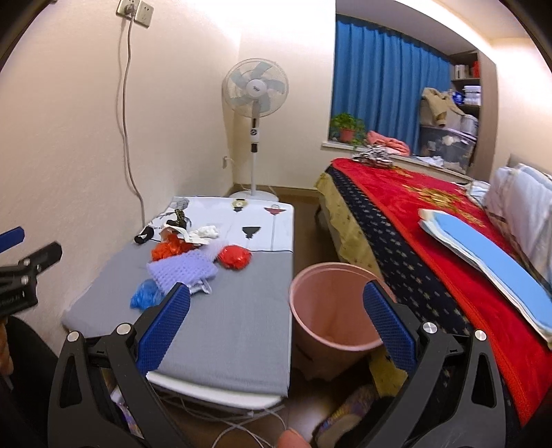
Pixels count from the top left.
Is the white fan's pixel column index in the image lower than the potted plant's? yes
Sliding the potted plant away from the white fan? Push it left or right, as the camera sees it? right
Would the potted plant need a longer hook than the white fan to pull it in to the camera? yes
